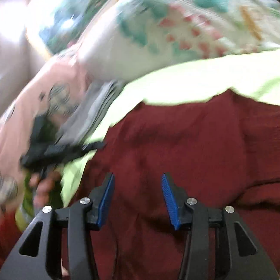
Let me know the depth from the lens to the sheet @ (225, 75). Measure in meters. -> Looks like 0.250 meters.
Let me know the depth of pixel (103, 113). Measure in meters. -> Looks like 0.584 meters.
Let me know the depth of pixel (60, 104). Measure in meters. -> Looks like 0.636 meters.
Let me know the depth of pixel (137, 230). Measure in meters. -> Looks like 0.160 meters.
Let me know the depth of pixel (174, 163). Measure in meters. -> Looks like 0.203 meters.
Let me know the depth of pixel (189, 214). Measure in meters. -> Looks like 0.068 meters.
